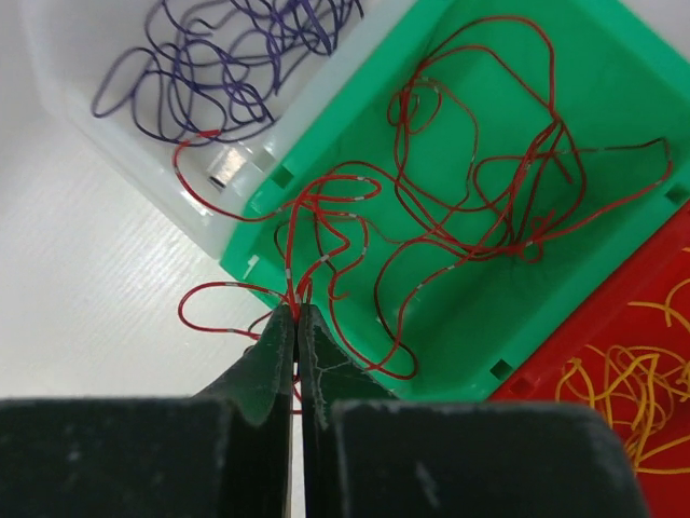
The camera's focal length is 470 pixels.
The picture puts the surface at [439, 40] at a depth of 218 millimetres.
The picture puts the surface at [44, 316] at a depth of 264 millimetres.
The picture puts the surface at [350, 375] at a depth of 89 millimetres.
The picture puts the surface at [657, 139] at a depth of 197 millimetres.
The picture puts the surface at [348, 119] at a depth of 175 millimetres.
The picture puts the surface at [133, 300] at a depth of 262 millimetres.
